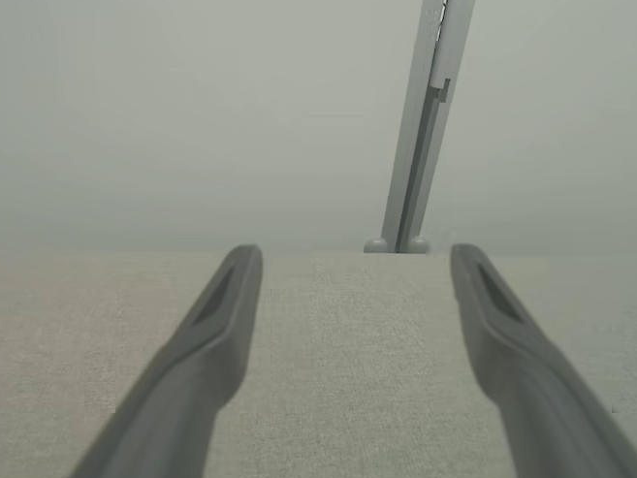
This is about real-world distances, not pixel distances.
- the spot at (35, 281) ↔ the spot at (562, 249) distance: 79.3 cm.
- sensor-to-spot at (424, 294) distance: 39.5 cm.
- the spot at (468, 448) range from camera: 25.3 cm.
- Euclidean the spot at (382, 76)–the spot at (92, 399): 55.5 cm.
